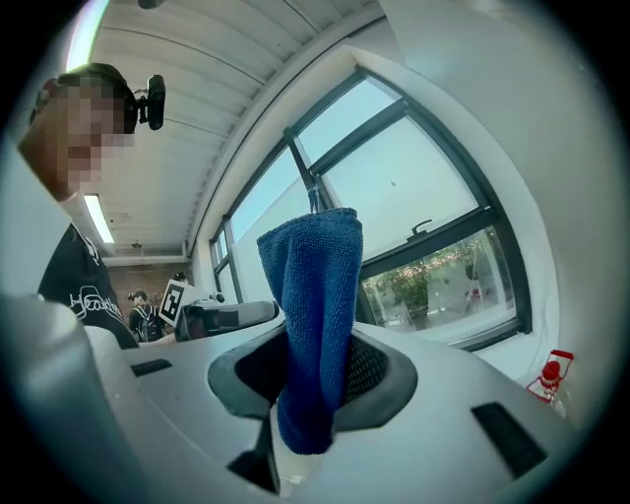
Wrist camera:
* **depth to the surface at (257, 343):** 65 millimeters
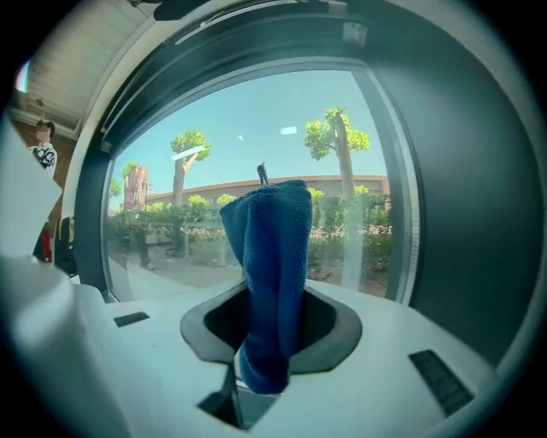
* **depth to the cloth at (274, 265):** 75 millimeters
